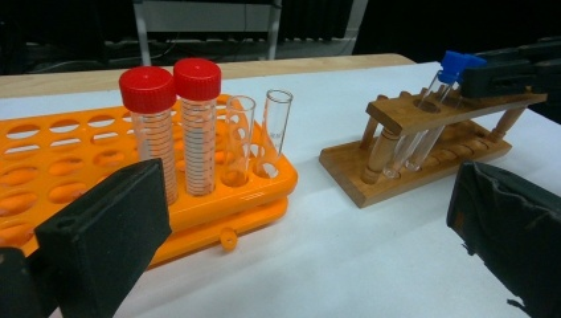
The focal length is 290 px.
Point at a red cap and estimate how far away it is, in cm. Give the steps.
Pixel: (147, 86)
Endpoints: (122, 94), (174, 84)
Apparent size = √((174 - 122)² + (94 - 84)²) = 53 px
Actual size ≈ 2.0 cm
Distance = focal length × actual size / apparent size = 290 × 2.0 / 53 = 10.9 cm
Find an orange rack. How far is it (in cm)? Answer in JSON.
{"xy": [62, 149], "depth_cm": 18.3}
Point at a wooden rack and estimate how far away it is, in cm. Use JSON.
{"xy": [353, 162], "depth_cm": 27.1}
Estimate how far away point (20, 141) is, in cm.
18.1
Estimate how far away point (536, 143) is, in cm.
38.7
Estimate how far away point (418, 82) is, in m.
0.491
